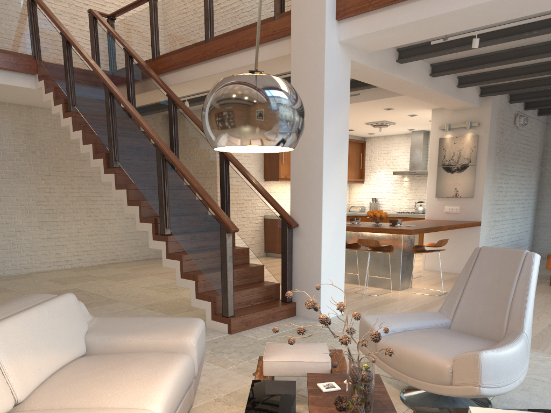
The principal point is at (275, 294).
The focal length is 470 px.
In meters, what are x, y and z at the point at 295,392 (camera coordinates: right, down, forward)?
(0.11, 0.53, 2.52)

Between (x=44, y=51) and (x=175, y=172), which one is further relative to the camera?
(x=44, y=51)

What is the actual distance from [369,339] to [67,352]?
1914mm

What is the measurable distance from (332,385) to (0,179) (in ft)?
25.2

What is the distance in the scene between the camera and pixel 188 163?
6.17 m

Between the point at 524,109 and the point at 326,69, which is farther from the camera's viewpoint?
the point at 524,109

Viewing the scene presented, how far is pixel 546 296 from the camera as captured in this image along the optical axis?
6406mm

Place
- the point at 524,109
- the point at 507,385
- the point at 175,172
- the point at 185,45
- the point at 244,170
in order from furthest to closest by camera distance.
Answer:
the point at 524,109 > the point at 185,45 > the point at 244,170 > the point at 175,172 > the point at 507,385

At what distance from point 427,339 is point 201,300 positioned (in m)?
2.56

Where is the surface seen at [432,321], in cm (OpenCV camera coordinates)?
(113, 20, 337)

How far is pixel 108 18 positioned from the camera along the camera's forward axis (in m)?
7.37

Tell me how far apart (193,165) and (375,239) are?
2.80 meters

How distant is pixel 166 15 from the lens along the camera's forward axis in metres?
6.48

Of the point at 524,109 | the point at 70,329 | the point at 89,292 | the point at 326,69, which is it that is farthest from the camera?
the point at 524,109

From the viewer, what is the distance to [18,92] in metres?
7.01

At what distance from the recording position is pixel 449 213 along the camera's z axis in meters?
8.21

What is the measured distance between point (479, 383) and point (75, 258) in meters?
8.20

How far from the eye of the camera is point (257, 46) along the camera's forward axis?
1335 millimetres

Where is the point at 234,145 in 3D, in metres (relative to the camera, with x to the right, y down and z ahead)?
(-0.12, -0.43, 1.36)

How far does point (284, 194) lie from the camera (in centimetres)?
1079

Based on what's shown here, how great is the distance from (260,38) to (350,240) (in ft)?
10.2

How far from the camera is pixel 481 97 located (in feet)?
24.8

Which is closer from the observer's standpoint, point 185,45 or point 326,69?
point 326,69
